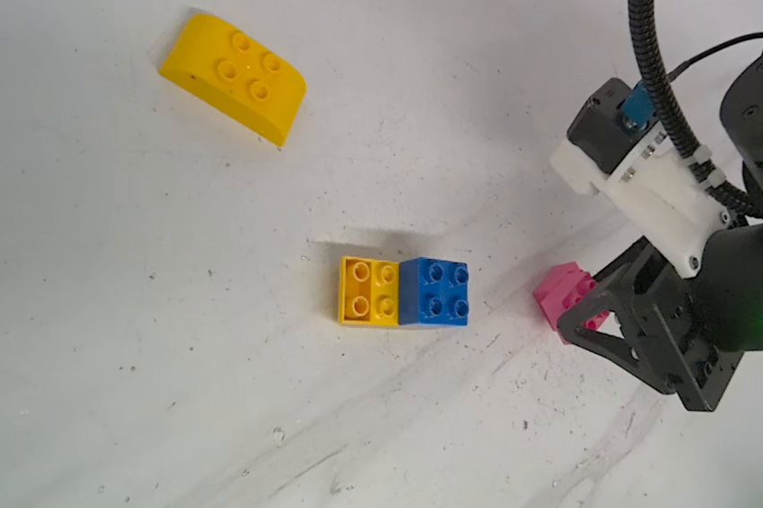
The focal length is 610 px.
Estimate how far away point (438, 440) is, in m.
0.34
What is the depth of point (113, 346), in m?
0.25
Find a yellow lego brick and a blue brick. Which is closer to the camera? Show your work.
Yellow lego brick: at (218, 64), depth ≈ 27.9 cm
Blue brick: at (434, 282), depth ≈ 31.3 cm
Depths: 27.9 < 31.3
Closer: yellow lego brick
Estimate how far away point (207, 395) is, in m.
0.27
